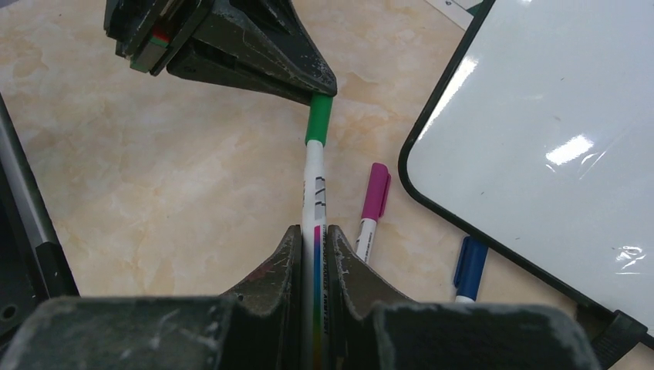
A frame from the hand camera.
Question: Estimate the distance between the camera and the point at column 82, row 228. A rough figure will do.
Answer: 23 cm

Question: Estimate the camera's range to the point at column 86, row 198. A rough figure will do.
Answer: 24 cm

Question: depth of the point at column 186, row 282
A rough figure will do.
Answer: 21 cm

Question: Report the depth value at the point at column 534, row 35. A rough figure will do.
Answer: 16 cm

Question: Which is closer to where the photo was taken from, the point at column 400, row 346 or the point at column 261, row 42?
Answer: the point at column 400, row 346

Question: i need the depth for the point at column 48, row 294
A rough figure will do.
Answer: 20 cm

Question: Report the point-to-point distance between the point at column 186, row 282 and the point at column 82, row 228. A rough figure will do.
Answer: 9 cm

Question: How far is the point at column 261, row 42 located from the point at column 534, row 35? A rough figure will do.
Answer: 13 cm

